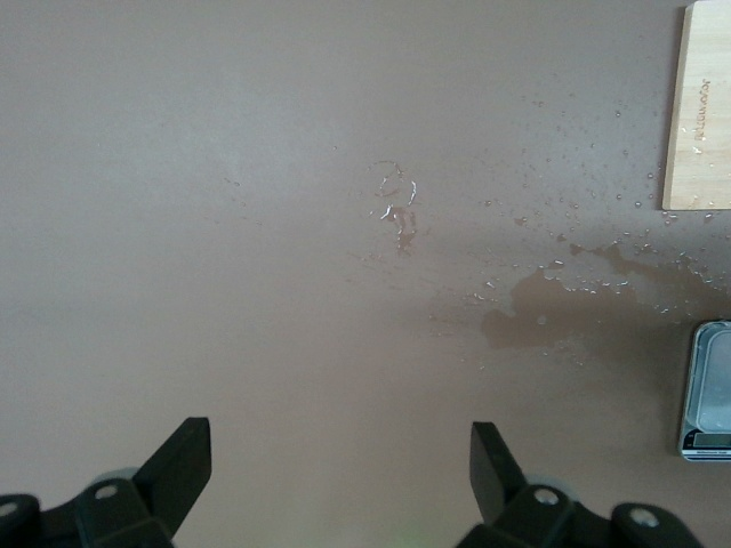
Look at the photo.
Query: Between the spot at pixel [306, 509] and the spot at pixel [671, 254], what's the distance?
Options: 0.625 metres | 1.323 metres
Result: 0.625 metres
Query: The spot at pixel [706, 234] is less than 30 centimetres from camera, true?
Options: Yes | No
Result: No
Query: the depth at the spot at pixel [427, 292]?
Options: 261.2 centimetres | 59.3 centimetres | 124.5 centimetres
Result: 59.3 centimetres
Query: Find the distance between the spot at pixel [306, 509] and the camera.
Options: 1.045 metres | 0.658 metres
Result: 0.658 metres
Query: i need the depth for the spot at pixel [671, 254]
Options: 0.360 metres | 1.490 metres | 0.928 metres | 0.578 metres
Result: 0.578 metres
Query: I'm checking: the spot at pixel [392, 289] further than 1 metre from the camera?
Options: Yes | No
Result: No
